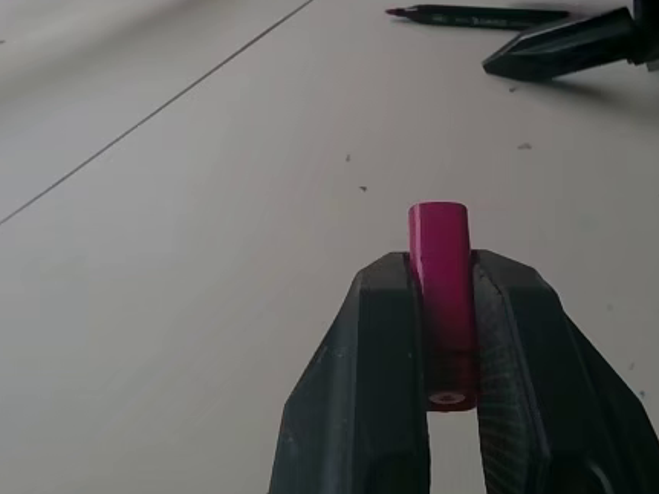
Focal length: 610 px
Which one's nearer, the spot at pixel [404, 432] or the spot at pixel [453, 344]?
The spot at pixel [404, 432].

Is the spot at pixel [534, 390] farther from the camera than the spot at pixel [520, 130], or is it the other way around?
The spot at pixel [520, 130].

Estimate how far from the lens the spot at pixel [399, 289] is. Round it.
Approx. 3 inches.

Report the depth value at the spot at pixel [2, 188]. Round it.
Approx. 10 inches.

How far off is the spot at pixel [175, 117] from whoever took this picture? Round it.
Approx. 11 inches.

